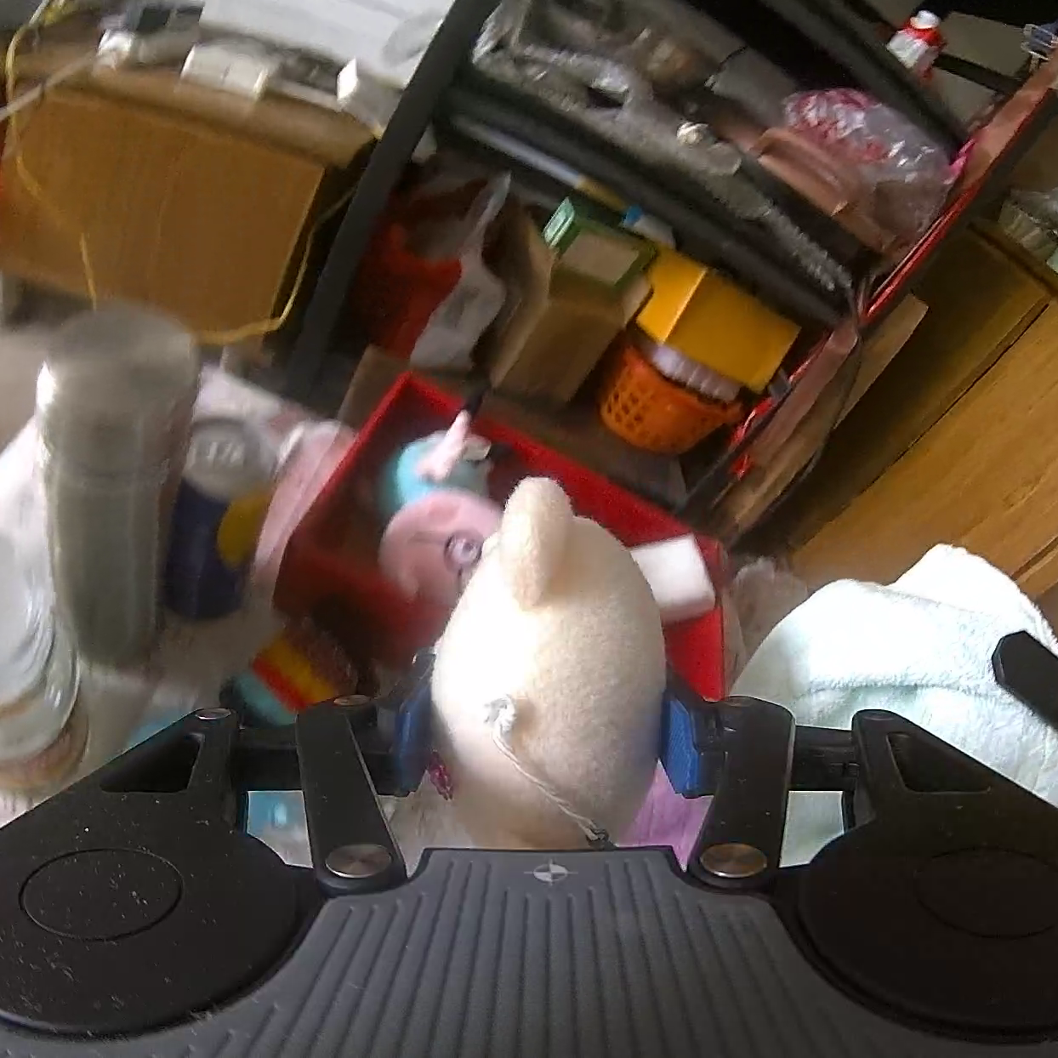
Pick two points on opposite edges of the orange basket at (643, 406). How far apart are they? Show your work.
Physical size ≈ 17.5 cm
Edge pixels: (604, 379), (708, 434)
Apparent size = sqrt((708 - 604)^2 + (434 - 379)^2) = 118 px
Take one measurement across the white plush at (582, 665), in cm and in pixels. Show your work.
Physical size ≈ 4.3 cm
Edge pixels: (435, 660), (664, 669)
Apparent size = sqrt((664 - 435)^2 + (669 - 660)^2) = 229 px
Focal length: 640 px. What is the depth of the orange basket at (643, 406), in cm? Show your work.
Distance = focal length * physical size / apparent size = 640 * 17.5 / 118 = 94.9 cm
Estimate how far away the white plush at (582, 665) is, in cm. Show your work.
Distance = focal length * physical size / apparent size = 640 * 4.3 / 229 = 12.0 cm
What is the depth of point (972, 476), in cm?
72.4
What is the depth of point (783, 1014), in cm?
3.9
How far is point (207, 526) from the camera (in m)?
0.262
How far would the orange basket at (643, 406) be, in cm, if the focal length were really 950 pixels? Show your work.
Distance = focal length * physical size / apparent size = 950 * 17.5 / 118 = 140.9 cm
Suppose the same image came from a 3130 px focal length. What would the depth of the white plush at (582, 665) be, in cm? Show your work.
Distance = focal length * physical size / apparent size = 3130 * 4.3 / 229 = 58.8 cm
